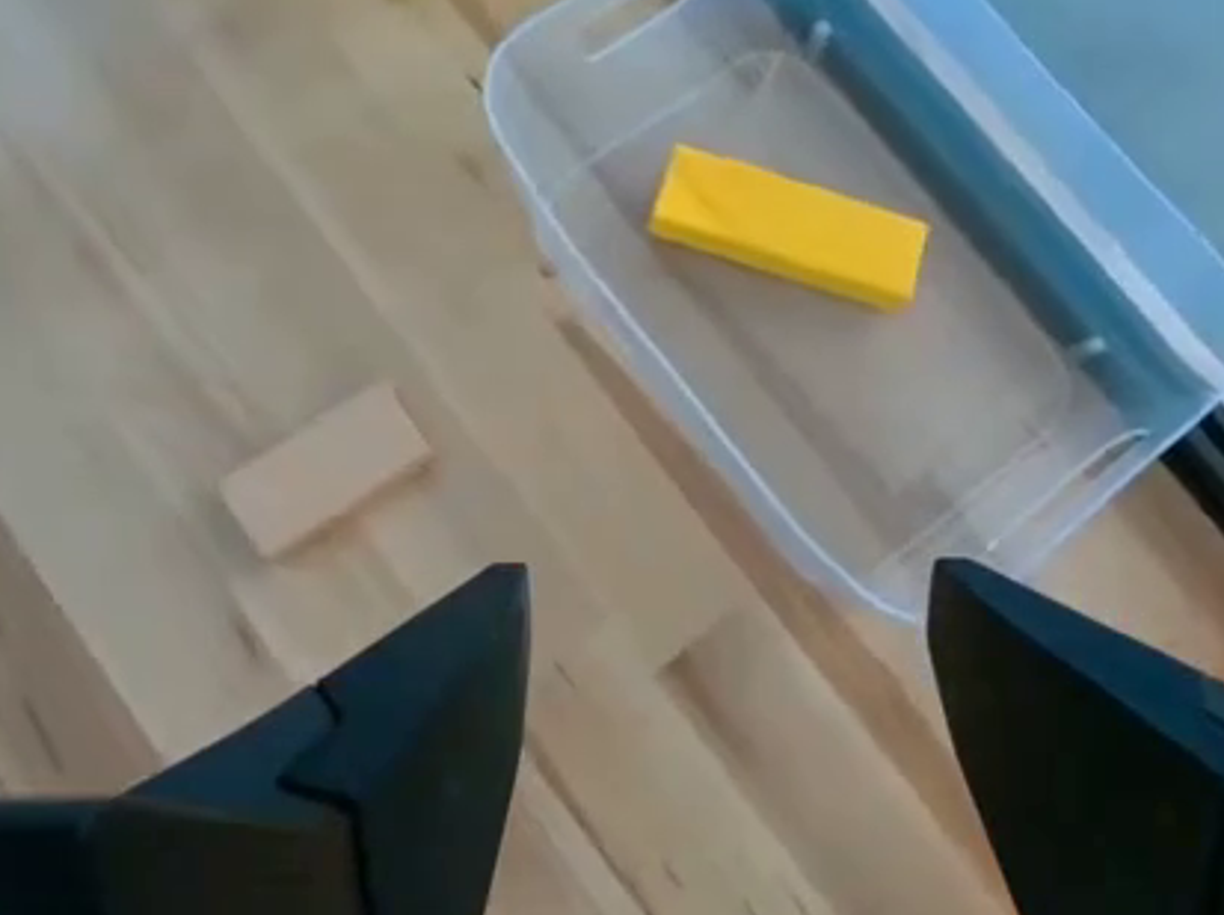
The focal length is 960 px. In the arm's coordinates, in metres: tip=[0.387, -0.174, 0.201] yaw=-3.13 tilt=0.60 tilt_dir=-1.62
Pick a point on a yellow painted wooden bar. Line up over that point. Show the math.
Yellow painted wooden bar: pixel (786, 226)
Where the gripper would land: (653, 645)
Offset right in the picture ≈ 0.044 m
Offset up in the picture ≈ 0.137 m
Picture right, in the arm's axes = (cos(yaw), sin(yaw)) = (cos(-3.13), sin(-3.13)) = (-1.000, -0.012)
Picture up, in the arm's axes = (-sin(yaw), cos(yaw)) = (0.012, -1.000)
Move = offset right × picture right + offset up × picture up = 0.044 × (-1.000, -0.012) + 0.137 × (0.012, -1.000) = (-0.042, -0.138) m
Target = tip + move = (0.387, -0.174) + (-0.042, -0.138) = (0.345, -0.312) m
Length of the move = √((-0.042)² + (-0.138)²) = 0.144 m
Lined up to begin with (within 0.02 m)? 0.144 ≥ 0.02, so no
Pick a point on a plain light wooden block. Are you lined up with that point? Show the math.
Plain light wooden block: pixel (324, 469)
Where the gripper would land: (653, 645)
Offset right in the picture ≈ -0.104 m
Offset up in the picture ≈ 0.052 m
Picture right, in the arm's axes = (cos(yaw), sin(yaw)) = (cos(-3.13), sin(-3.13)) = (-1.000, -0.012)
Picture up, in the arm's axes = (-sin(yaw), cos(yaw)) = (0.012, -1.000)
Move = offset right × picture right + offset up × picture up = -0.104 × (-1.000, -0.012) + 0.052 × (0.012, -1.000) = (0.105, -0.051) m
Target = tip + move = (0.387, -0.174) + (0.105, -0.051) = (0.492, -0.225) m
Length of the move = √(0.105² + (-0.051)²) = 0.117 m
Lined up (within 0.02 m)? 0.117 ≥ 0.02, so no
